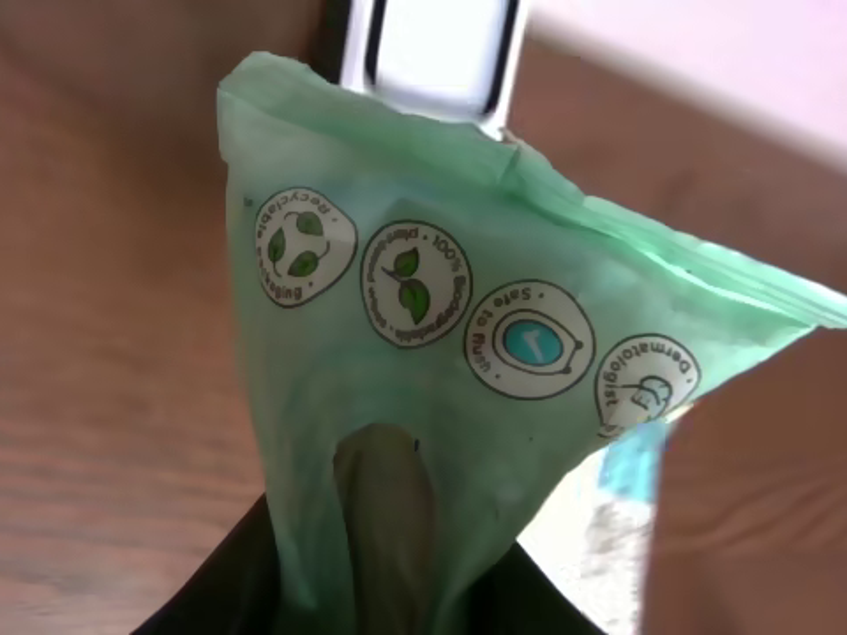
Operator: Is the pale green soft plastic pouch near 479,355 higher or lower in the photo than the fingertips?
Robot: higher
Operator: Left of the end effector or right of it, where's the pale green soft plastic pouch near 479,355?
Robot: right
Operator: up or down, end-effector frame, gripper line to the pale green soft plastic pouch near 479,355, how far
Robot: 32 millimetres up
